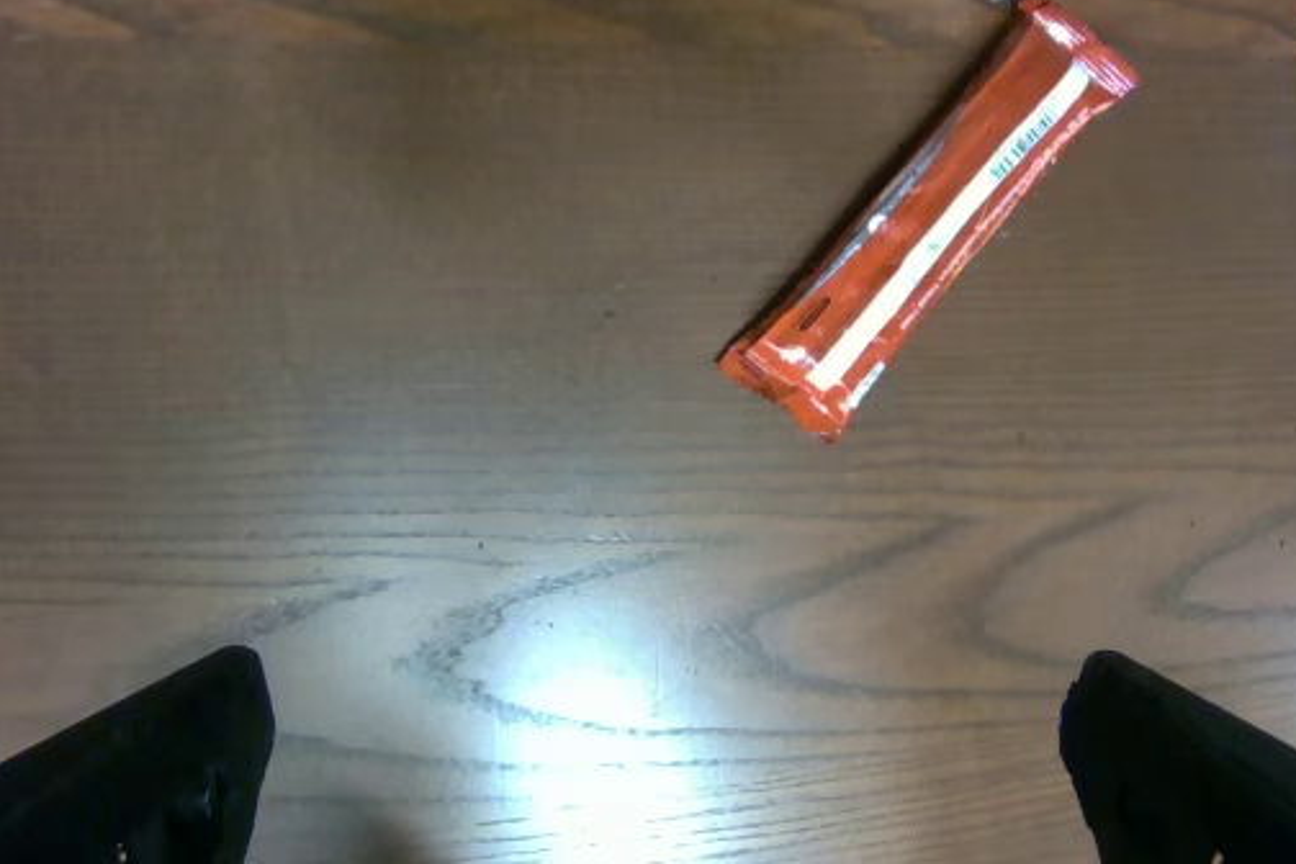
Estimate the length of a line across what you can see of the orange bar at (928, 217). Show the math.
Actual span ≈ 17.3 cm
Edges: (775, 400), (1085, 30)
Apparent span = sqrt((1085 - 775)^2 + (400 - 30)^2) = 483 px
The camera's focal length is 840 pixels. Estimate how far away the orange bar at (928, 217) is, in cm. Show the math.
Distance from the camera = focal length * actual span / apparent span = 840 * 17.3 / 483 = 30.1 cm
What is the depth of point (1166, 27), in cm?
32.2
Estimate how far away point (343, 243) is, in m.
0.28
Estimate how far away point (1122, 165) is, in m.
0.33
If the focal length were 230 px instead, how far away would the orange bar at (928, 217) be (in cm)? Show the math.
Distance from the camera = focal length * actual span / apparent span = 230 * 17.3 / 483 = 8.2 cm
